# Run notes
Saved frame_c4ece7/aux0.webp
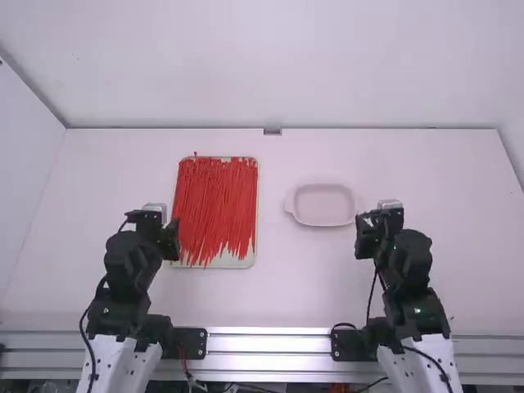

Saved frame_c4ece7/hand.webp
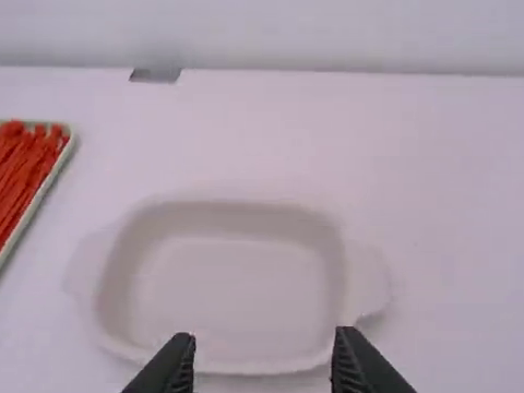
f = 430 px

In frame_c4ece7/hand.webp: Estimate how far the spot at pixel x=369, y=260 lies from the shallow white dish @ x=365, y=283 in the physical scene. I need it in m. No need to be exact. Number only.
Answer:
0.03
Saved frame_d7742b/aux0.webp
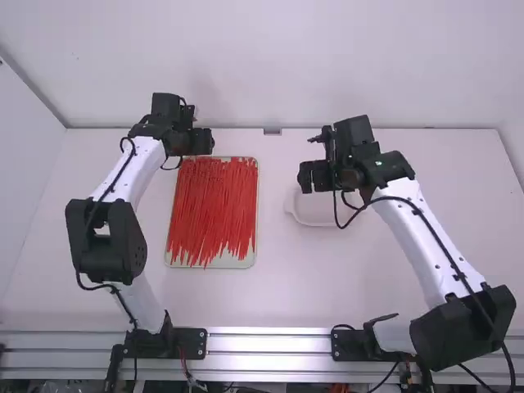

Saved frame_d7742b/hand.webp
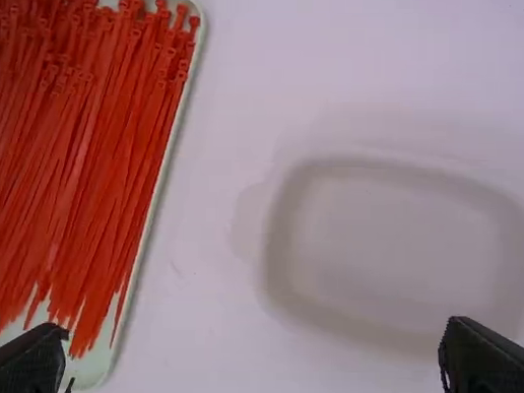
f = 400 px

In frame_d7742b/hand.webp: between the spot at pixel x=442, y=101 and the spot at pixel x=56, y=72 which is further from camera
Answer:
spot at pixel x=56, y=72
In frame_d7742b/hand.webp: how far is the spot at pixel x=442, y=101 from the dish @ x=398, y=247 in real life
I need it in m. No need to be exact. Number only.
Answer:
0.12
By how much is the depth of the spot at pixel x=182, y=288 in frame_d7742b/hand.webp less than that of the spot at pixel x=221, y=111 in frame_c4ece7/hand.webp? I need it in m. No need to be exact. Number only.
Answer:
0.15
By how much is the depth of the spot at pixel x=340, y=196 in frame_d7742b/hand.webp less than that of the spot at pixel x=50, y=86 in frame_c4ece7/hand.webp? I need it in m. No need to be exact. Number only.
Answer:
0.22
